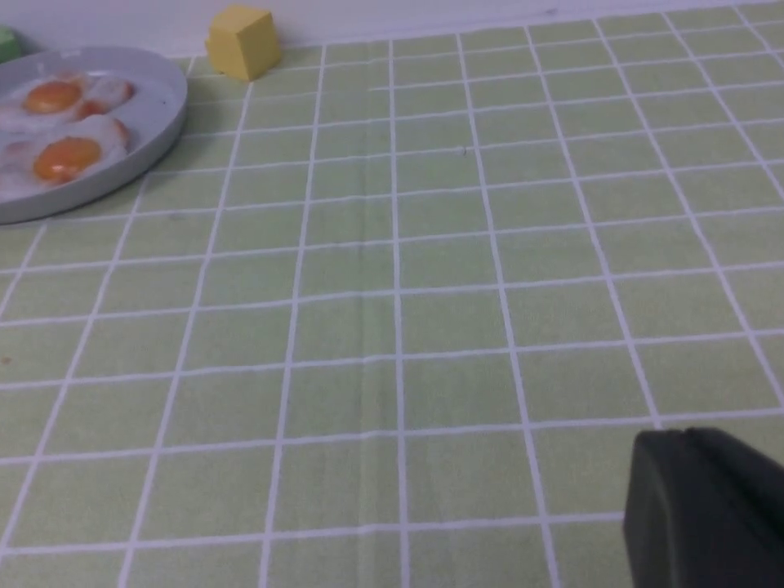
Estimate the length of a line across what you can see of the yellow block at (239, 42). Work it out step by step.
True span: about 4.7 cm
Edge pixels: (207, 51), (275, 33)
Span in pixels = sqrt((275 - 207)^2 + (51 - 33)^2) = 70 px
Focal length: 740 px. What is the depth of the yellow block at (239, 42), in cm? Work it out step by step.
Distance = focal length * true span / span in pixels = 740 * 4.7 / 70 = 49.7 cm
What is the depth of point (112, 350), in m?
0.33
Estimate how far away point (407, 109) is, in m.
0.46
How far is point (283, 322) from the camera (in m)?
0.33
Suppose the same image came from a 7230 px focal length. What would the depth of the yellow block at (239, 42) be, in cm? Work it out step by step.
Distance = focal length * true span / span in pixels = 7230 * 4.7 / 70 = 485.4 cm
